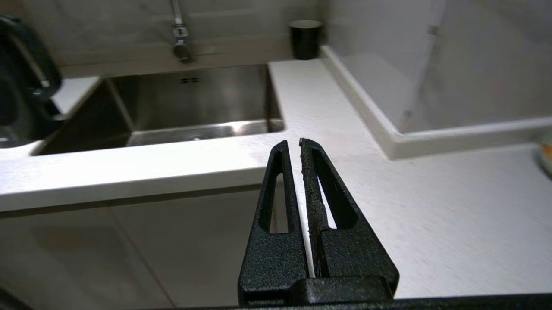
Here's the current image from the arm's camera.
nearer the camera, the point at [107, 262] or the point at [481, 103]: point at [481, 103]
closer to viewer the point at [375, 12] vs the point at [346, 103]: point at [375, 12]
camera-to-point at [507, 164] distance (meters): 0.464
